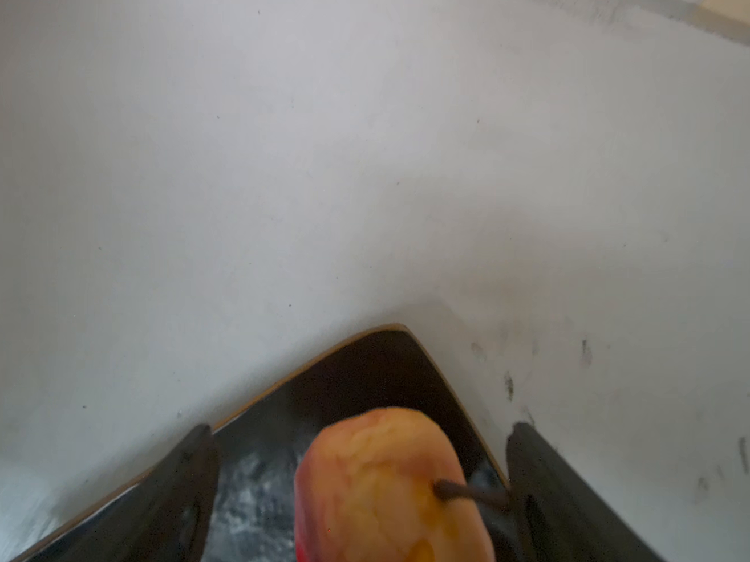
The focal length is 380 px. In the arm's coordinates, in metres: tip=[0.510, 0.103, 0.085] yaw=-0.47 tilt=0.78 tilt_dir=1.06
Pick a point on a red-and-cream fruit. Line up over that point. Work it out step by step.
Red-and-cream fruit: at (374, 527)
Where the gripper would land: (354, 427)
Offset right in the image ≈ 0.006 m
Offset up in the image ≈ -0.022 m
Image right, in the arm's axes = (cos(yaw), sin(yaw)) = (cos(-0.47), sin(-0.47)) = (0.892, -0.453)
Image up, in the arm's axes = (-sin(yaw), cos(yaw)) = (0.453, 0.892)
Move = offset right × image right + offset up × image up = 0.006 × (0.892, -0.453) + (-0.022) × (0.453, 0.892) = (-0.005, -0.022) m
New position = tip + move = (0.510, 0.103) + (-0.005, -0.022) = (0.505, 0.081) m
Length of the move = √((-0.005)² + (-0.022)²) = 0.023 m
Lined up before the move (within 0.02 m)? 0.023 ≥ 0.02, so no
